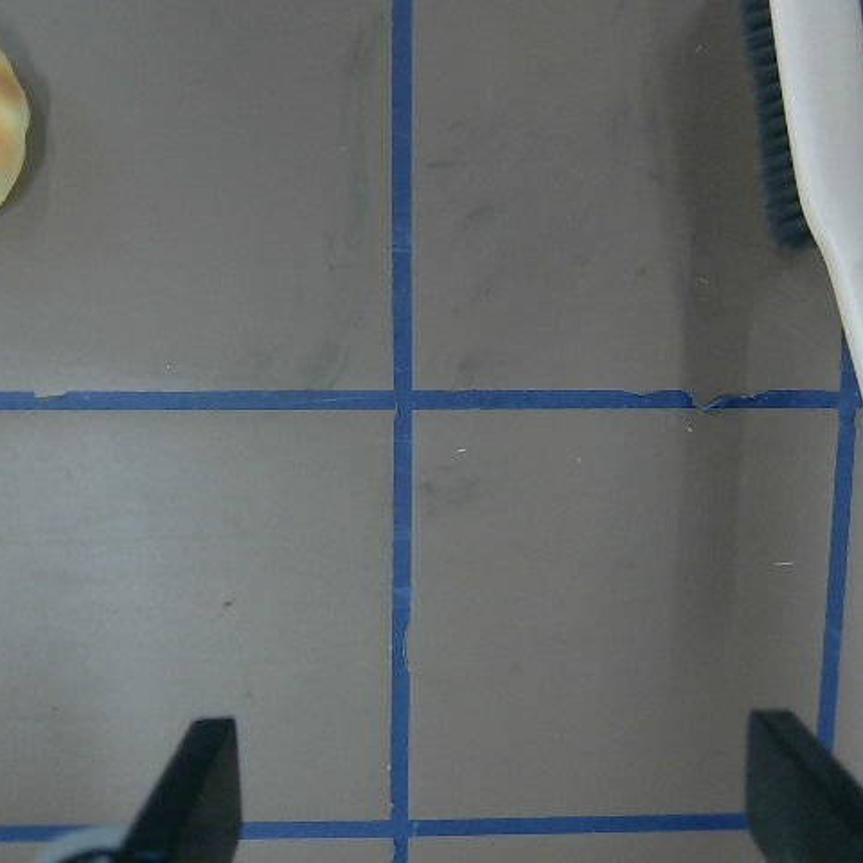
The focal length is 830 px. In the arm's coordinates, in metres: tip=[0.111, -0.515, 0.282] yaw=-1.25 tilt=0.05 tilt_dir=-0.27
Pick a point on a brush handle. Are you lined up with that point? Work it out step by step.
Brush handle: at (820, 44)
Where the gripper would land: (437, 513)
Gap right in the picture: about 0.173 m
Gap up in the picture: about 0.217 m
Picture right, in the arm's axes = (cos(yaw), sin(yaw)) = (cos(-1.25), sin(-1.25)) = (0.315, -0.949)
Picture up, in the arm's axes = (-sin(yaw), cos(yaw)) = (0.949, 0.315)
Move = gap right * picture right + gap up * picture up = 0.173 * (0.315, -0.949) + 0.217 * (0.949, 0.315) = (0.260, -0.096) m
Target = tip + move = (0.111, -0.515) + (0.260, -0.096) = (0.371, -0.611) m
Length of the move = sqrt(0.260^2 + (-0.096)^2) = 0.277 m
Lined up (within 0.02 m)? 0.277 >= 0.02, so no
